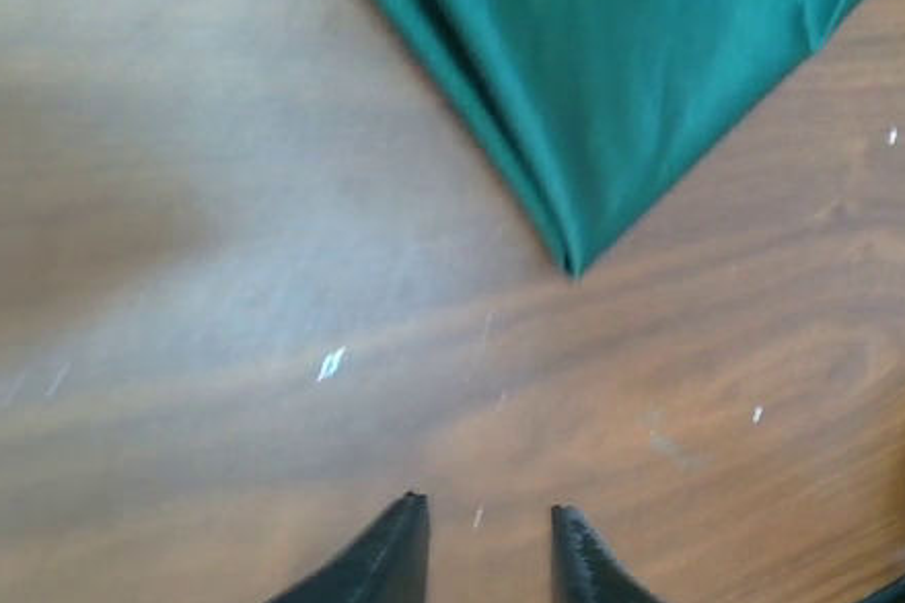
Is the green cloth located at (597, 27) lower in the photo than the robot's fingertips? No.
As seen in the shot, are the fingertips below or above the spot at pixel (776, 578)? Above.
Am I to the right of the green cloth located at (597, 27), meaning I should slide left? No.
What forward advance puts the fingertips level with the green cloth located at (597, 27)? 166 millimeters.
